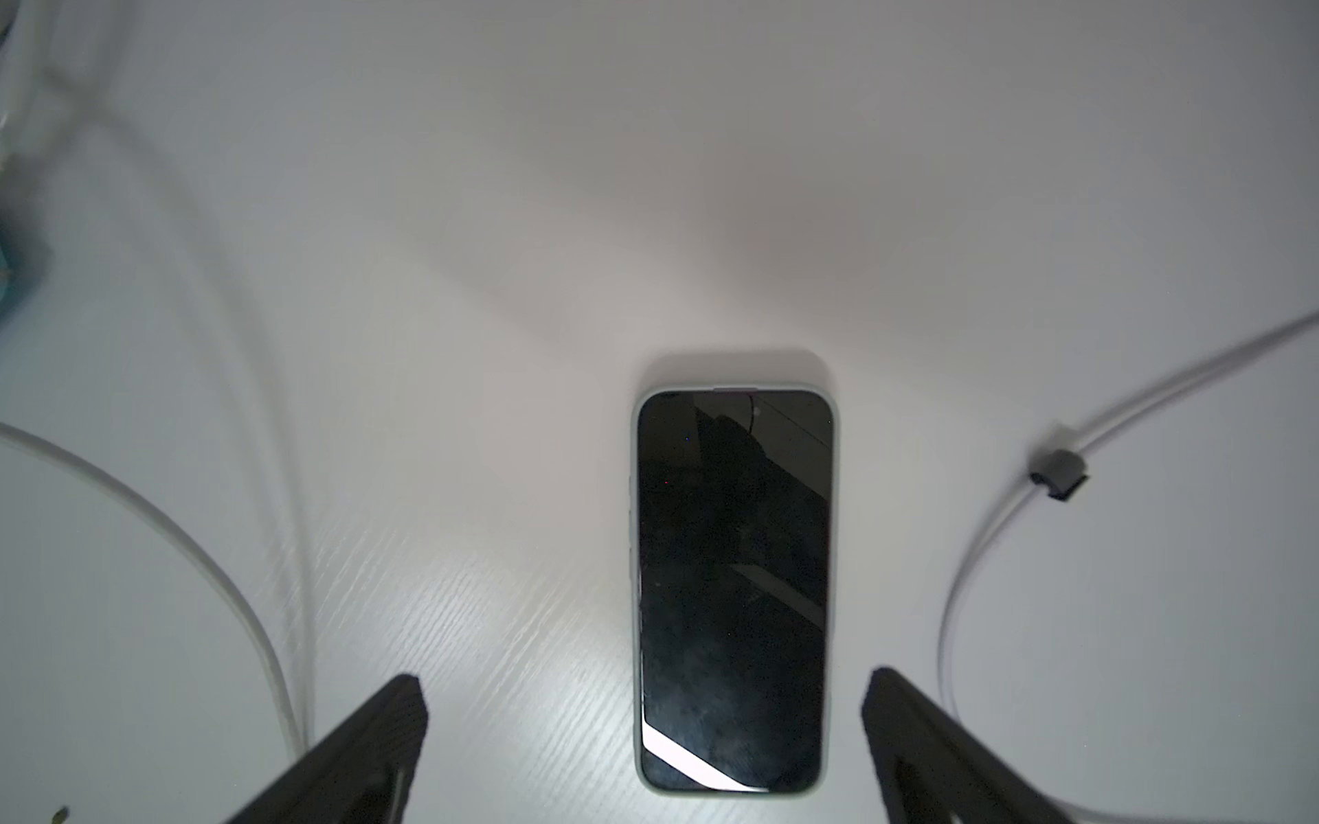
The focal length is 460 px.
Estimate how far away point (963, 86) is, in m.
0.168
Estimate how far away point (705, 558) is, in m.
0.177
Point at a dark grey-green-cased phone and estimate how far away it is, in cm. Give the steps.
Pixel: (736, 592)
Endpoints: (633, 588), (831, 588)
Size in the image = 831 - 633 = 198 px
True size ≈ 7.7 cm
Depth = focal length * true size / size in the image = 460 * 7.7 / 198 = 17.9 cm
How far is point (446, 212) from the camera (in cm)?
17.6
